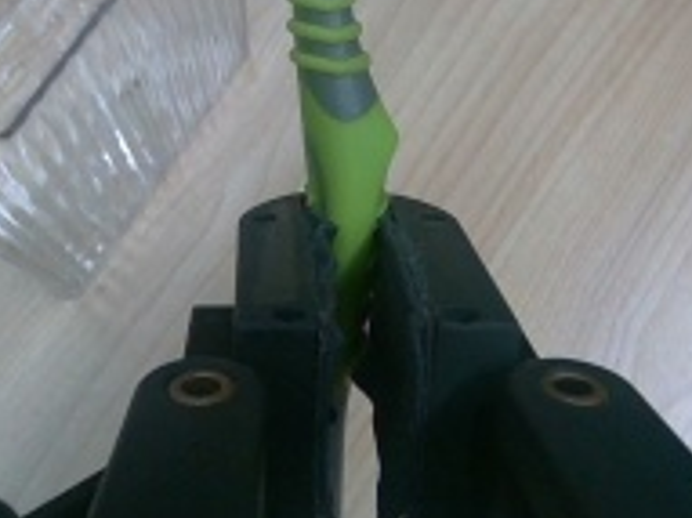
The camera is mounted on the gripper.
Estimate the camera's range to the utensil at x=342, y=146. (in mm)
approximately 96 mm

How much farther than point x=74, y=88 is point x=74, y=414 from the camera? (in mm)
approximately 56 mm

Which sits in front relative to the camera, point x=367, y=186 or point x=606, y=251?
point x=367, y=186

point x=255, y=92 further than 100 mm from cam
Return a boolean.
true

